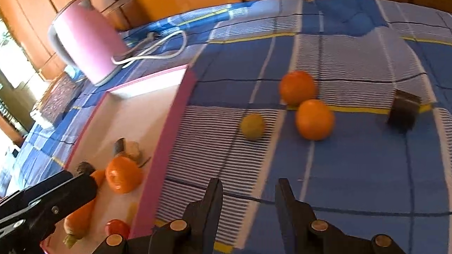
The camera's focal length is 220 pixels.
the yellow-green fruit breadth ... 24 millimetres
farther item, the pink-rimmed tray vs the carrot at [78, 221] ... the pink-rimmed tray
